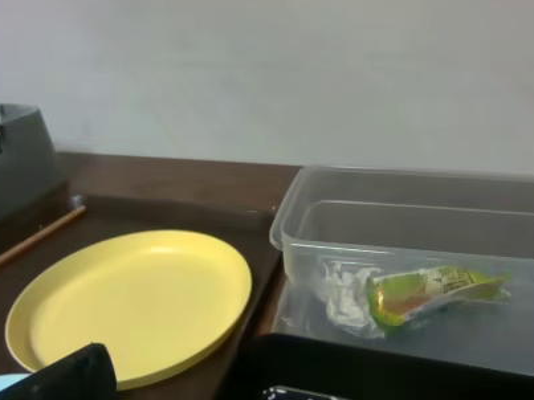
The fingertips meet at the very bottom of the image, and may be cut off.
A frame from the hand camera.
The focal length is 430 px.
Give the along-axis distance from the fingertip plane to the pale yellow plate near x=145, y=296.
235 mm
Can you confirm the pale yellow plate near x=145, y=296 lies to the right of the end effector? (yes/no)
No
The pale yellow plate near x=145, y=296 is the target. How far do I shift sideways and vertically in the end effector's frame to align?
148 mm to the left, 137 mm down
